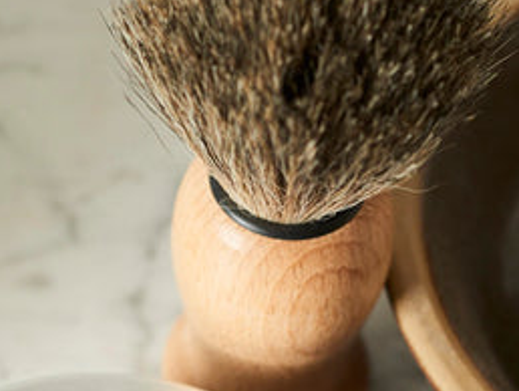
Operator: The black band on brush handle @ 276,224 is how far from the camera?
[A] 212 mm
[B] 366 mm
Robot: B
